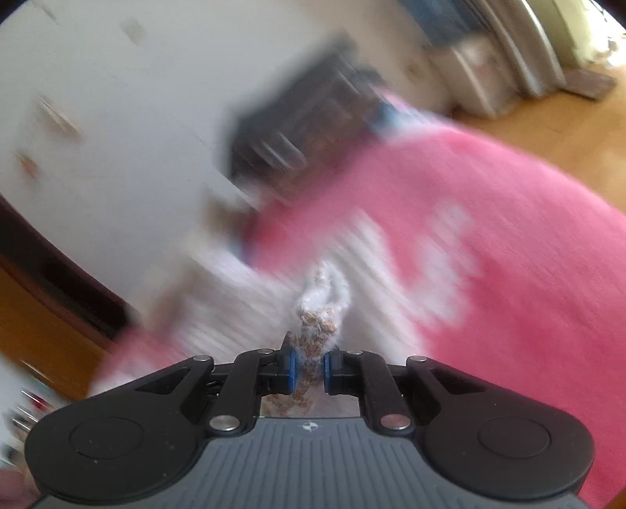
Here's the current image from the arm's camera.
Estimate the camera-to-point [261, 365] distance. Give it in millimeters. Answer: 89mm
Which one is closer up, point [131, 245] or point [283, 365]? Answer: point [283, 365]
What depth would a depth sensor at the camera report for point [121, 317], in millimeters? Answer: 2318mm
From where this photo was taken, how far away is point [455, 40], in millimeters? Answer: 795mm
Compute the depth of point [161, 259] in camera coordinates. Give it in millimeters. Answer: 1555mm
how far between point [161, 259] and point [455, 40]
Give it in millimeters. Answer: 1861mm
